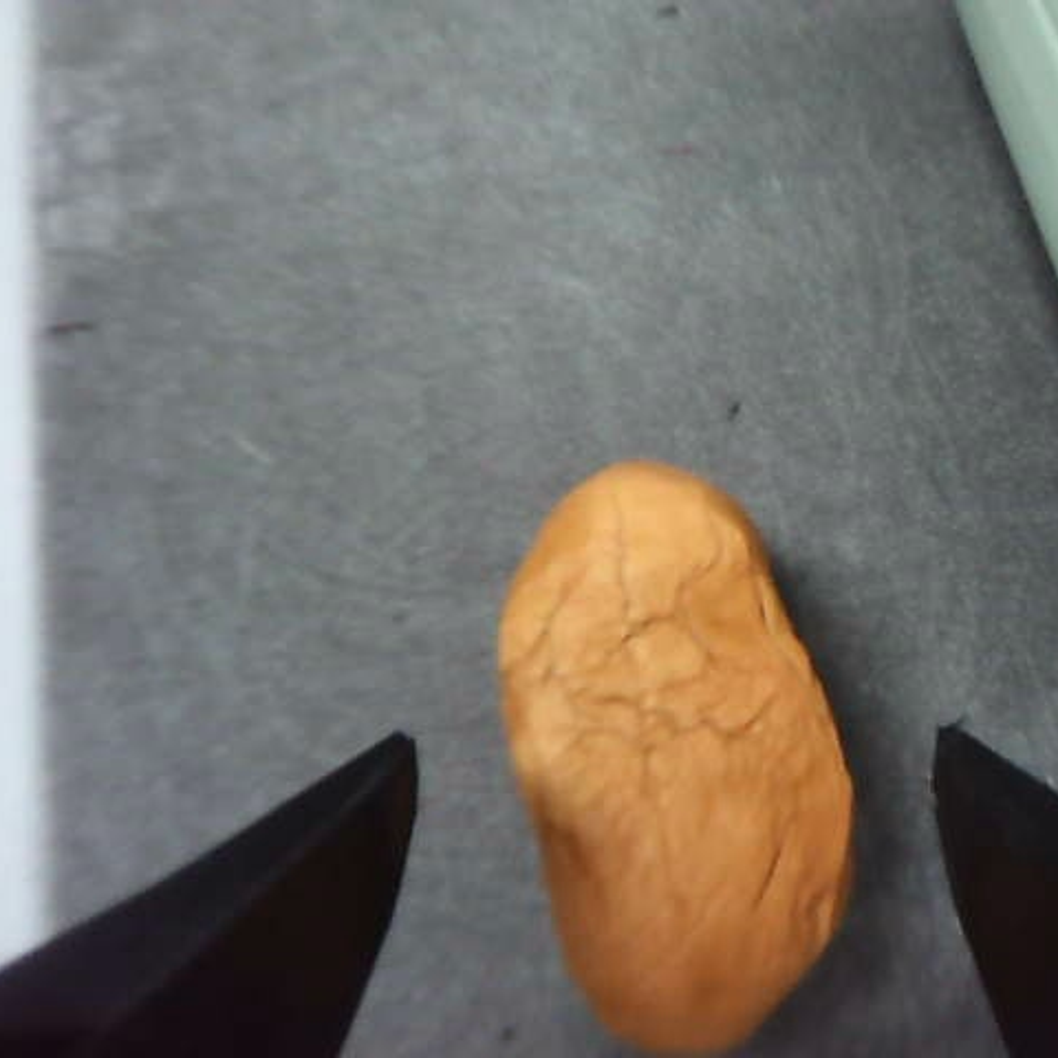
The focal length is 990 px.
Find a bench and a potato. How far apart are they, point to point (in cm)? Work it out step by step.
Bench: pixel (283, 395), depth ~ 21.3 cm
Potato: pixel (675, 865), depth ~ 13.9 cm
Offset across the image ~ 11.3 cm
Depth offset = 21.3 - 13.9 = 7.4 cm
Straight-line distance = sqrt(offset across the image**2 + depth offset**2) = sqrt(11.3**2 + 7.4**2) = 13.5 cm
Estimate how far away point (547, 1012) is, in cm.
17.4
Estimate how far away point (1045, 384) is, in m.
0.219
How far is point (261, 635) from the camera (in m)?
0.195
